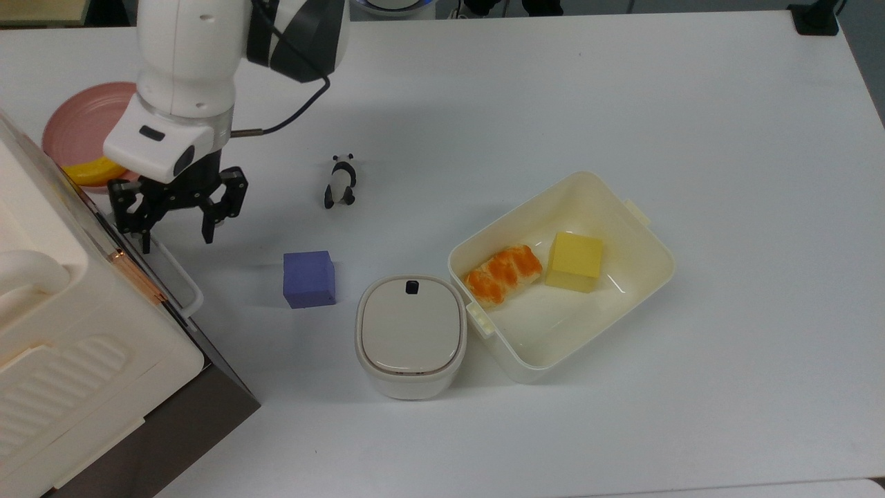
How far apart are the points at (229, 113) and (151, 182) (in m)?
0.13
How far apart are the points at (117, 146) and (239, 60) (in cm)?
13.0
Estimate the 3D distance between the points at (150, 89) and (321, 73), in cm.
16.2
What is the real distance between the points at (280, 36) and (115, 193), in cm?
23.6
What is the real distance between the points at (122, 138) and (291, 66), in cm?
17.0
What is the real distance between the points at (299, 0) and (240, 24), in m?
0.07
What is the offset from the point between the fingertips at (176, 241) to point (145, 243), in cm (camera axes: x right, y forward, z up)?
-1.9, -3.8, -0.3
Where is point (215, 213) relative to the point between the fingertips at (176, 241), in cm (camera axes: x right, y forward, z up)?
5.5, -2.3, 3.3
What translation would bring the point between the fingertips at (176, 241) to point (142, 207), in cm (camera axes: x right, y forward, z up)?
-1.1, -6.1, 3.7
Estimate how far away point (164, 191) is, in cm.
65.3
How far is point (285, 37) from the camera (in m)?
0.58
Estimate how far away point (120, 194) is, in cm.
62.8
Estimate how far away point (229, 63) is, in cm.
54.0
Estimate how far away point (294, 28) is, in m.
0.58
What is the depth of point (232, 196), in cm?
71.1
